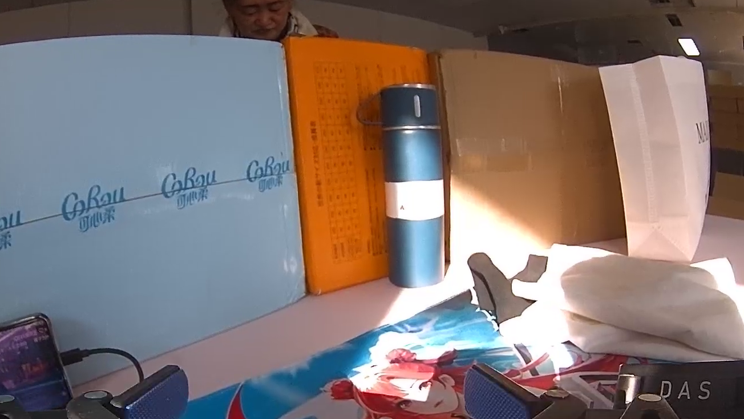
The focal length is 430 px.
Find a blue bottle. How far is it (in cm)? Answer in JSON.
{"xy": [412, 140], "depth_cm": 42.2}
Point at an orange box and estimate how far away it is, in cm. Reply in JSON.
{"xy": [332, 76], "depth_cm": 43.6}
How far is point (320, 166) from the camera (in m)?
0.45
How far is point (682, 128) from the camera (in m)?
0.37
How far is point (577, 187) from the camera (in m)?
0.55
